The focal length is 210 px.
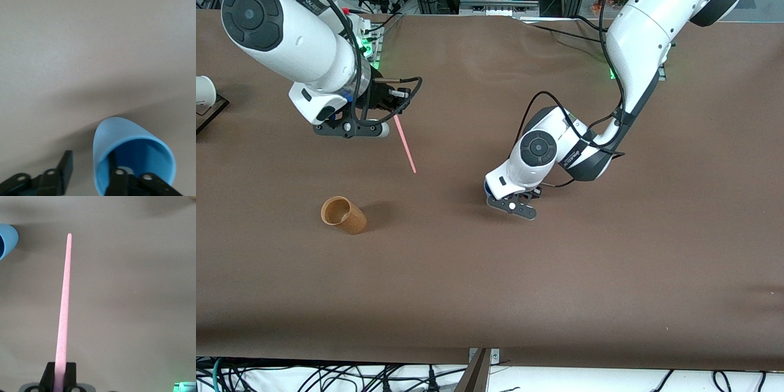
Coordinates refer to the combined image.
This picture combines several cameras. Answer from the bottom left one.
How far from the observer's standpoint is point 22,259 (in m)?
0.531

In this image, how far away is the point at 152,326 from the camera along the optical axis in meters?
0.587

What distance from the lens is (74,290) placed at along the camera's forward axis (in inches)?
21.92

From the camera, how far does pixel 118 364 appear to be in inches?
25.31

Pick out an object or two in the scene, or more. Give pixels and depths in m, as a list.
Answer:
- pink chopstick [64, 303]: 0.181 m

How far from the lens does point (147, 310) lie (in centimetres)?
57.0

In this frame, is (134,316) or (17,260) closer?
(17,260)

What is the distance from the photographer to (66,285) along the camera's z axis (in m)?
0.198

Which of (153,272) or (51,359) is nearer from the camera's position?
(153,272)

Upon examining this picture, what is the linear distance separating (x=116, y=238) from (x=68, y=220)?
12.0cm

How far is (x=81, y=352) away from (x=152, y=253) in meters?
0.344

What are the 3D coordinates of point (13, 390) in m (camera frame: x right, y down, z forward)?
(-0.298, 0.338, 0.711)

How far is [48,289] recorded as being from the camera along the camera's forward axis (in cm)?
56.0

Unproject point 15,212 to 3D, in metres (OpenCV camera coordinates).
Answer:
(-0.195, -0.192, 0.488)

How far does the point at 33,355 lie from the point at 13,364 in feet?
0.285

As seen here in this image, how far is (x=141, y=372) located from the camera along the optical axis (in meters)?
0.650

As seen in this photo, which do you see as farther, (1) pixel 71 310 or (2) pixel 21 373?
(2) pixel 21 373

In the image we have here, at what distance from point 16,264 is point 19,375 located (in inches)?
15.00
